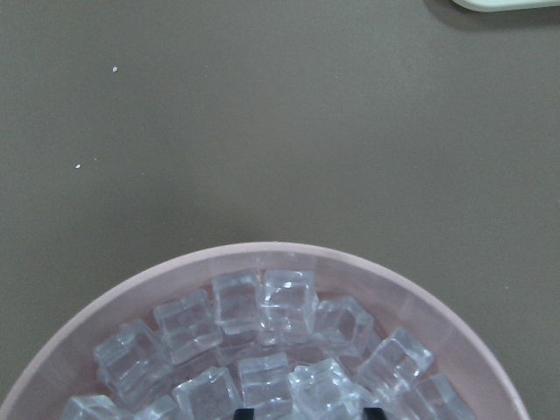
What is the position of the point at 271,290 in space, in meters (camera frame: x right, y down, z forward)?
(-0.004, 0.032, 0.168)

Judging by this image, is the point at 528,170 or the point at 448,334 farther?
the point at 528,170

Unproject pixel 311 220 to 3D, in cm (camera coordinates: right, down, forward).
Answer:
(1.9, 0.5, 24.9)

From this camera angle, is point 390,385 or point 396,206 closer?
point 390,385

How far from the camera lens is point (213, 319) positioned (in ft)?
0.552

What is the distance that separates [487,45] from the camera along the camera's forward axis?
0.269 metres

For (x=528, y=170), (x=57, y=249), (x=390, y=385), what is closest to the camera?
(x=390, y=385)

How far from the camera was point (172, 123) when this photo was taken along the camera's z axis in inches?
9.89

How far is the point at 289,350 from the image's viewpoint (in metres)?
0.174

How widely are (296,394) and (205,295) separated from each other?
2.14 inches

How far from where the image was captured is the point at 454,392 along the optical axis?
0.563 ft

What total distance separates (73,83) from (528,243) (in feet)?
0.986

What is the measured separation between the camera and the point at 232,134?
0.253m

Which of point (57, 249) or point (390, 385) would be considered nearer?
point (390, 385)

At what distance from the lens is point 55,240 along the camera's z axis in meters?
0.239

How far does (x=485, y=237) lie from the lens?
0.253 meters

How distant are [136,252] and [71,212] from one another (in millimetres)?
45

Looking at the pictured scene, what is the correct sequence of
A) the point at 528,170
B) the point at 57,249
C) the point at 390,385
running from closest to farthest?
the point at 390,385 < the point at 57,249 < the point at 528,170

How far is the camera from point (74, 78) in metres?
0.251

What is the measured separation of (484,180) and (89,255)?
0.246 meters

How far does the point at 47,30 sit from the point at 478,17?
0.917 feet

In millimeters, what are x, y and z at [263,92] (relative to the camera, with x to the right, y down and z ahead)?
(-10, -76, 257)

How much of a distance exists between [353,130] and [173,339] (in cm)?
16.4
